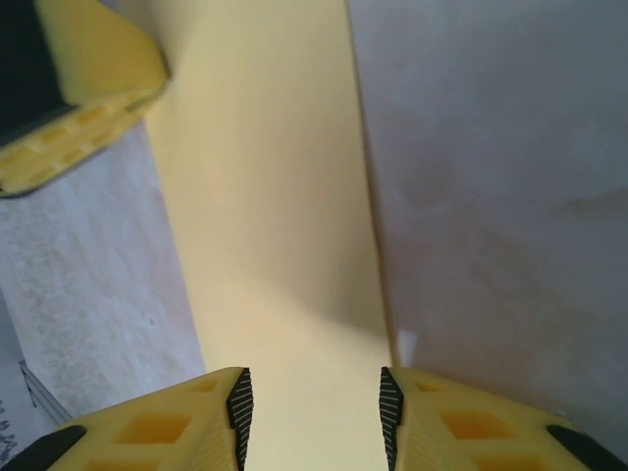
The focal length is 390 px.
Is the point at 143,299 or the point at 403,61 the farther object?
the point at 143,299

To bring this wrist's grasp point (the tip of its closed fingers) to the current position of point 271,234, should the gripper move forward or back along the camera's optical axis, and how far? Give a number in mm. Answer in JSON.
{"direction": "forward", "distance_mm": 23}

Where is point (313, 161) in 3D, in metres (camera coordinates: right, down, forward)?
(0.000, -0.020, 0.099)

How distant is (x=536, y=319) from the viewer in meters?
0.07

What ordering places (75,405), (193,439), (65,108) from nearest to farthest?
(193,439), (65,108), (75,405)

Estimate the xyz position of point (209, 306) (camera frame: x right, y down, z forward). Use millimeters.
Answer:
(-42, 27, 153)

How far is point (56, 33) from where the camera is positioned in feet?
0.30

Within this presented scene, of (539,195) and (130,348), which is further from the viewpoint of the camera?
(130,348)

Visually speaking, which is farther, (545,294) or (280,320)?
(280,320)

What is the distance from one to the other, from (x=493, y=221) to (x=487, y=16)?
3.6 centimetres

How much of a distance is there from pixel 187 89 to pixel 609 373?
13.1cm

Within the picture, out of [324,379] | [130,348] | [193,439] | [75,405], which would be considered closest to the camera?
[193,439]

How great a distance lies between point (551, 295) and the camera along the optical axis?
2.77 inches

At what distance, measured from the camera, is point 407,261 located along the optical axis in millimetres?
88

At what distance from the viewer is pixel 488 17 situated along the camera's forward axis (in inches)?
2.56

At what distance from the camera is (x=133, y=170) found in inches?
6.48

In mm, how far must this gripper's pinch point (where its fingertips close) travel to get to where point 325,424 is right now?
40

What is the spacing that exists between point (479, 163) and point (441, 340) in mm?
41

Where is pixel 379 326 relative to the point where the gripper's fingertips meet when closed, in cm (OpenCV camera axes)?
(1.6, -1.3, 0.6)

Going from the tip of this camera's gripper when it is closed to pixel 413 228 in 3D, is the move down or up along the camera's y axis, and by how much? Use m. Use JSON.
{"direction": "up", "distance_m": 0.038}

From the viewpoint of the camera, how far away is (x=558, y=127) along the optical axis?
0.06 metres

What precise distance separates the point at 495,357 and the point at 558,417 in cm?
1.5

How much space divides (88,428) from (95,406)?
326mm

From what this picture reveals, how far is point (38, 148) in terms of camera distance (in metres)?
0.10

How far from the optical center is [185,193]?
0.14m

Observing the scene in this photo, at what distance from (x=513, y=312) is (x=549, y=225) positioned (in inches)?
0.74

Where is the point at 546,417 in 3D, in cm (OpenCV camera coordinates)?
(4.0, 3.1, 6.5)
